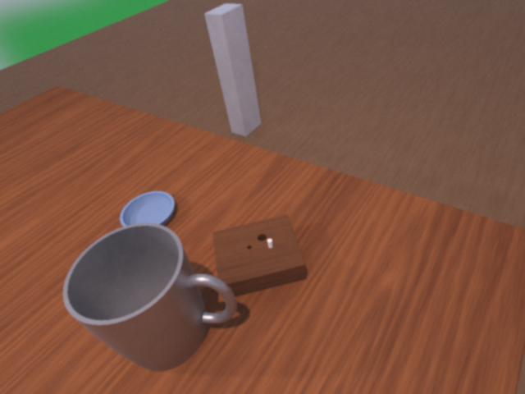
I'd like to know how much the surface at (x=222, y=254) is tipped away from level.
0°.
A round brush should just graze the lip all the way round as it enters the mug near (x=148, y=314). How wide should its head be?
9 centimeters.
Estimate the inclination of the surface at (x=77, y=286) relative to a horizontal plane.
90°.
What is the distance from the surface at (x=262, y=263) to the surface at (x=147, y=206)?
22 centimeters.
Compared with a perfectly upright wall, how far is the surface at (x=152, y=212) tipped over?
90°.
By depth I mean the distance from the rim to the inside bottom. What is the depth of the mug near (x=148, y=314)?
11 centimeters.
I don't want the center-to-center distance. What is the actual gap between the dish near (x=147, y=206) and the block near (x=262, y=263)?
8 centimeters.
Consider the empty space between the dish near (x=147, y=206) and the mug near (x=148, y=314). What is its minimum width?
10 centimeters.
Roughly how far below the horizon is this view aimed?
43°.
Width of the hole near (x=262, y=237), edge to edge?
1 centimeter.
